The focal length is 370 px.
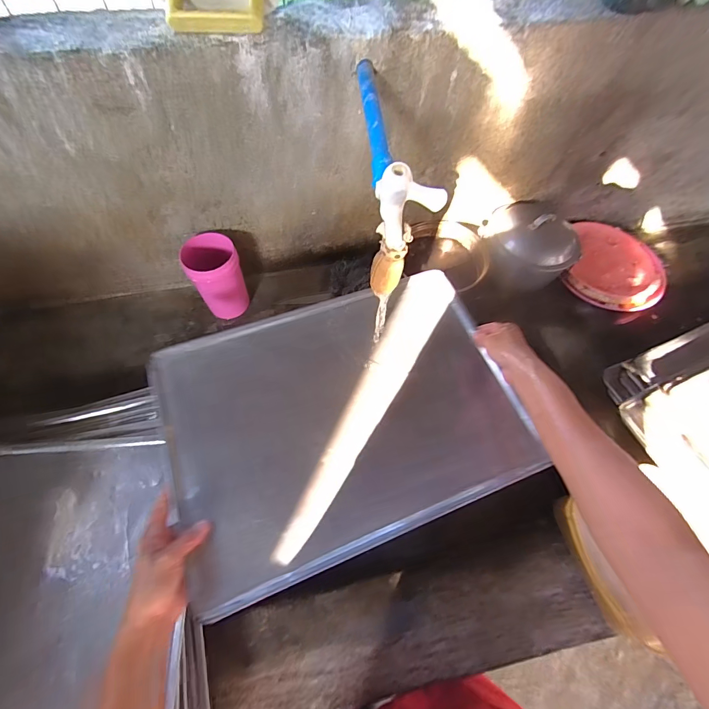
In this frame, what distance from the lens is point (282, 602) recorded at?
1.655 feet

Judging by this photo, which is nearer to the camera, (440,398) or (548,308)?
(440,398)

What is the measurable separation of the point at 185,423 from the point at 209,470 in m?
0.068

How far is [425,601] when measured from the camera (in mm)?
507

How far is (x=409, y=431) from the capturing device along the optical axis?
0.485m

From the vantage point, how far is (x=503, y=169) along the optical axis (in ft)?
2.112

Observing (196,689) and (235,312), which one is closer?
(196,689)

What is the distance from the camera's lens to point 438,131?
1.855 ft

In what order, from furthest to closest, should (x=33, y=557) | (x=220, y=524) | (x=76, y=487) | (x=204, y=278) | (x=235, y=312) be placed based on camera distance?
(x=235, y=312) > (x=204, y=278) > (x=76, y=487) > (x=33, y=557) > (x=220, y=524)

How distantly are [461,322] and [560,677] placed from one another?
110.1cm

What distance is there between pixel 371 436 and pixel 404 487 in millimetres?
74

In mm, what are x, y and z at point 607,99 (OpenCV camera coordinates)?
(384, -388, 565)

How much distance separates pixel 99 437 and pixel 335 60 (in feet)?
1.980

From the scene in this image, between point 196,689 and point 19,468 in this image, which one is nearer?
point 196,689

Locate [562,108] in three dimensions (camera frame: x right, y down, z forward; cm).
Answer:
(31.7, -37.5, 56.5)

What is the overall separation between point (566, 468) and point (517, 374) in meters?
0.114

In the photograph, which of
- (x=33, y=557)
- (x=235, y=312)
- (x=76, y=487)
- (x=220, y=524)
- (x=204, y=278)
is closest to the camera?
(x=220, y=524)

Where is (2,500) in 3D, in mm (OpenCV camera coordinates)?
(-465, 193, 491)

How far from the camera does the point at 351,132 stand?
54.1 cm

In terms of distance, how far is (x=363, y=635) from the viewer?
48.5cm

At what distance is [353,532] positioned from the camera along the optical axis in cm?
43.5

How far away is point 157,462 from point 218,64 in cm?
51.5

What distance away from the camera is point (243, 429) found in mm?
473
